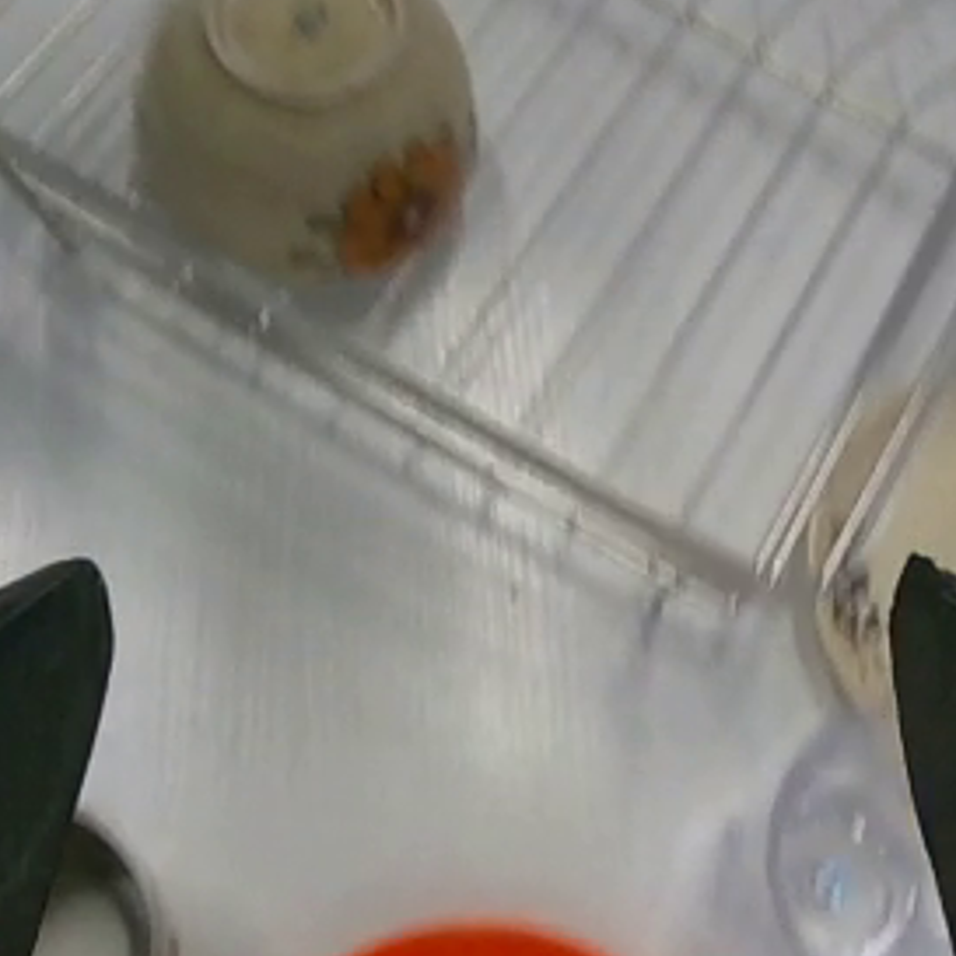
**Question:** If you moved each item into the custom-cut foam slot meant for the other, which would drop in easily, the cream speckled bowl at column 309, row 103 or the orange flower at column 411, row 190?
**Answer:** The orange flower

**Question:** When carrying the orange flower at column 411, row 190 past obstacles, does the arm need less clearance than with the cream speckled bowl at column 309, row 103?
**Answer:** Yes

